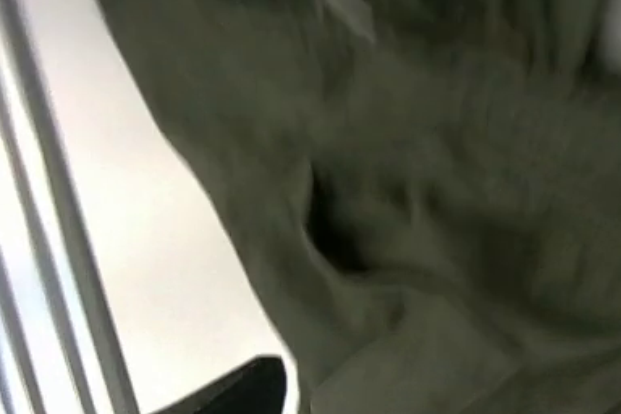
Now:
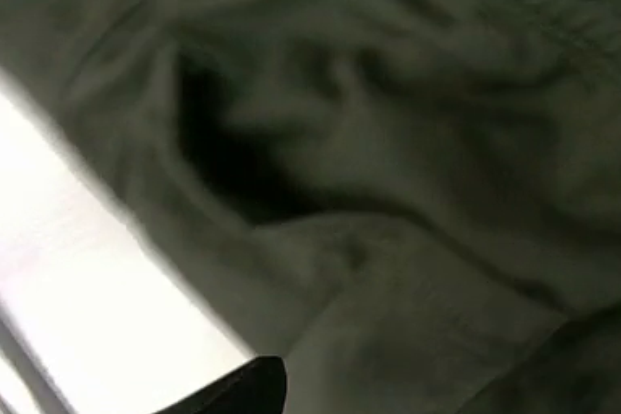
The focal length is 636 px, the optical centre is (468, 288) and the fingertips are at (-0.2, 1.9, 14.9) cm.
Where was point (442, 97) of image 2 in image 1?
[472, 220]
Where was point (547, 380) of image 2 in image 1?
[506, 410]
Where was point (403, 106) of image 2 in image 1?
[447, 222]
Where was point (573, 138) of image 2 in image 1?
[547, 254]
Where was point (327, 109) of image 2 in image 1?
[399, 214]
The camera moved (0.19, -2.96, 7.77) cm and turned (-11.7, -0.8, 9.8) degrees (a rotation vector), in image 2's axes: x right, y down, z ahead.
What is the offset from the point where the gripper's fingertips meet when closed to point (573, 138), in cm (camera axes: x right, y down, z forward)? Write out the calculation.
Match in image 1: (547, 254)
Lens distortion: small
Corrected for the turn = (547, 254) rotated by (11.7, 0.8, -9.8) degrees = (540, 106)
Disparity in x = 540 - 573 = -33 px
Pixels from centre = 540 - 468 = 72 px
Depth = (focal length × move right - pixels from centre × move ahead) / disparity = (636 × 0.19 - 72 × 7.77) / (-33) = (120.84 - 559.44) / (-33) = -438.6 / (-33) = 13.3 cm
Right of the camera = (x - centre x) × depth / focal length = (573 - 468) × 13.3 / 636 = 2.2 cm
Down from the camera = (y - centre y) × depth / focal length = (138 - 288) × 13.3 / 636 = -3.1 cm
From the fingertips = (right, down, depth) - fingertips = (2.2, -3.1, 13.3) - (-0.2, 1.9, 14.9) = (2.4, -5.0, -1.6) cm
If I closed now, would that point be between the fingertips? no
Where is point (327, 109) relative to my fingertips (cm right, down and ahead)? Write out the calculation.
Match in image 1: (399, 214)
Lens distortion: small
Corrected for the turn = (399, 214) rotated by (11.7, 0.8, -9.8) degrees = (382, 91)
Disparity in x = 382 - 327 = 55 px
Pixels from centre = 382 - 468 = -86 px
Depth = (focal length × move right - pixels from centre × move ahead) / disparity = (636 × 0.19 - (-86) × 7.77) / 55 = (120.84 - (-668.22)) / 55 = 789.06 / 55 = 14.3 cm
Right of the camera = (x - centre x) × depth / focal length = (327 - 468) × 14.3 / 636 = -3.2 cm
Down from the camera = (y - centre y) × depth / focal length = (109 - 288) × 14.3 / 636 = -4.0 cm
From the fingertips = (right, down, depth) - fingertips = (-3.2, -4.0, 14.3) - (-0.2, 1.9, 14.9) = (-3.0, -5.9, -0.6) cm
If I closed now, would that point be between the fingertips? no
